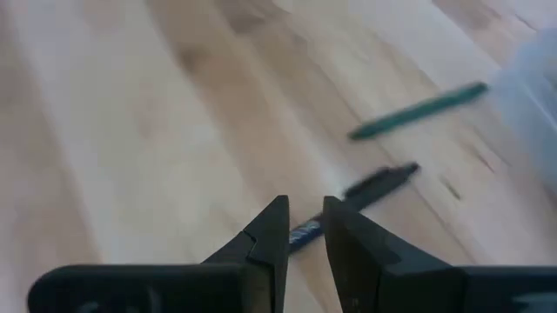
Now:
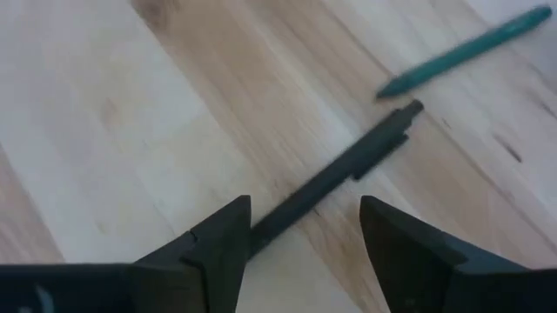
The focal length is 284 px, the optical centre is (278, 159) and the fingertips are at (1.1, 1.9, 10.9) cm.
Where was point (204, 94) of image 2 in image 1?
[219, 124]
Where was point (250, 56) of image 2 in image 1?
[255, 98]
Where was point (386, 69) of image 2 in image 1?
[358, 116]
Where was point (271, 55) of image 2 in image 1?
[272, 98]
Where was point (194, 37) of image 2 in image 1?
[215, 80]
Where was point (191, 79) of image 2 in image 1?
[210, 111]
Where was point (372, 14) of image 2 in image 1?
[352, 75]
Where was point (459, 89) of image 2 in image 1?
[416, 138]
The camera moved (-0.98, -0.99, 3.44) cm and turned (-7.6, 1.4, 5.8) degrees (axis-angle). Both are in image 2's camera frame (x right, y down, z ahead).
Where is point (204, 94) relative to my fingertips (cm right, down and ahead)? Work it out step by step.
In image 1: (219, 124)
Lens distortion: small
Corrected for the turn = (219, 124) rotated by (7.6, -1.4, -5.8) degrees = (205, 91)
Shift in y = 91 − 94 = -3 px, too small to triangulate
Depth by eye ≈ 13.1 cm
Right of the camera = (x − centre x) × depth ÷ focal length = (204 − 278) × 13.1 ÷ 284 = -3.4 cm
Down from the camera = (y − centre y) × depth ÷ focal length = (94 − 159) × 13.1 ÷ 284 = -3.0 cm
From the fingertips = (right, down, depth) − fingertips = (-3.4, -3.0, 13.1) − (1.1, 1.9, 10.9) = (-4.5, -4.9, 2.2) cm
Is that point where the fingertips would close? no
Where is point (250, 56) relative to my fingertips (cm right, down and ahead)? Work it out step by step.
In image 1: (255, 98)
Lens distortion: small
Corrected for the turn = (255, 98) rotated by (7.6, -1.4, -5.8) degrees = (239, 60)
Shift in x = 239 − 250 = -11 px
Pixels from centre = 239 − 278 = -39 px
Depth = (focal length × move right − pixels from centre × move ahead) ÷ shift = (284 × (-0.98) − (-39) × 3.44) ÷ (-11) = (-278.32 − (-134.16)) ÷ (-11) = -144.16 ÷ (-11) = 13.1 cm
Right of the camera = (x − centre x) × depth ÷ focal length = (250 − 278) × 13.1 ÷ 284 = -1.3 cm
Down from the camera = (y − centre y) × depth ÷ focal length = (56 − 159) × 13.1 ÷ 284 = -4.8 cm
From the fingertips = (right, down, depth) − fingertips = (-1.3, -4.8, 13.1) − (1.1, 1.9, 10.9) = (-2.4, -6.7, 2.2) cm
Is that point where the fingertips would close? no
